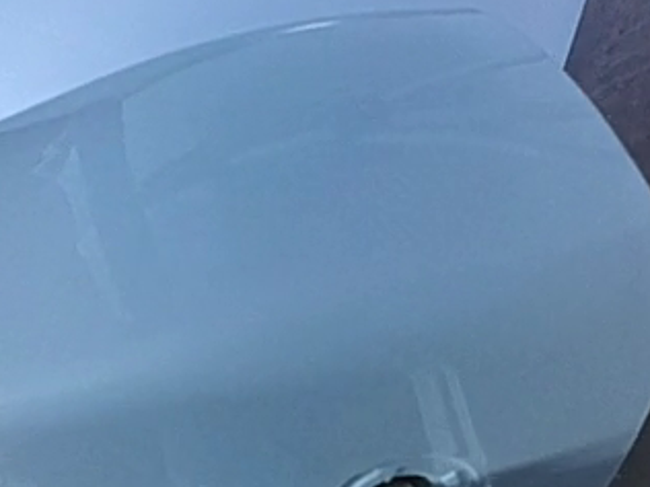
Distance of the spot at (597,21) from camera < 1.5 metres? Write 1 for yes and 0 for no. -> 1
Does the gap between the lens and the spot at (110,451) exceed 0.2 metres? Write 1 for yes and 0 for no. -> 0
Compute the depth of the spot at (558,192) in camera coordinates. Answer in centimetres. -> I'd say 7.3 centimetres.
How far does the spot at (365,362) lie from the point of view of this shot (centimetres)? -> Close to 7.1 centimetres.
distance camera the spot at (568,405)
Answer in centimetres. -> The spot at (568,405) sits about 7.8 centimetres away.
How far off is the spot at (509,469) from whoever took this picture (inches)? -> 3.3 inches or so.
